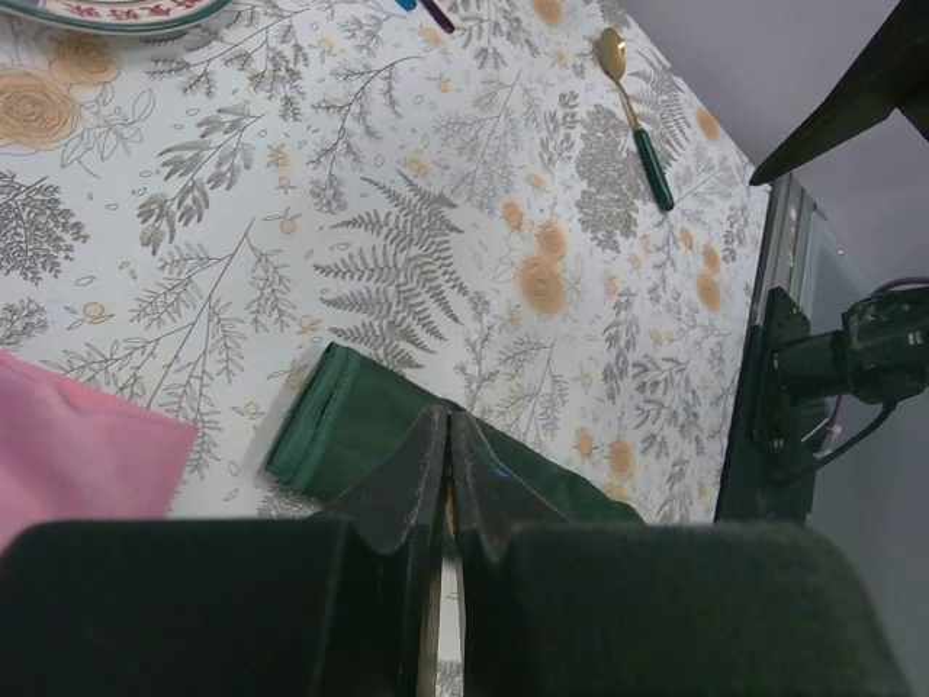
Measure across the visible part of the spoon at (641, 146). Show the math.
Real size ~ 17.9 cm
Opposite edges: (604, 29), (662, 210)
Size in the image = sqrt((662 - 604)**2 + (210 - 29)**2) = 190 px
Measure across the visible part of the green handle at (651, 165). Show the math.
Real size ~ 8.3 cm
Opposite edges: (637, 129), (669, 210)
Size in the image = sqrt((669 - 637)**2 + (210 - 129)**2) = 87 px
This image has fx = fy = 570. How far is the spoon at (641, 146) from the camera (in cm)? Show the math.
Distance from the camera = focal length * real size / size in the image = 570 * 17.9 / 190 = 53.7 cm
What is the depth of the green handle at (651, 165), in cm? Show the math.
Distance from the camera = focal length * real size / size in the image = 570 * 8.3 / 87 = 54.4 cm
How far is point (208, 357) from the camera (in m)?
0.278
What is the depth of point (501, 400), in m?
0.373
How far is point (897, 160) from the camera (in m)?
0.649
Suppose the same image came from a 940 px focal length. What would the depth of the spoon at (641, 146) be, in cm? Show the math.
Distance from the camera = focal length * real size / size in the image = 940 * 17.9 / 190 = 88.6 cm
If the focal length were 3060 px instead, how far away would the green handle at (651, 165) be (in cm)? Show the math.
Distance from the camera = focal length * real size / size in the image = 3060 * 8.3 / 87 = 291.9 cm
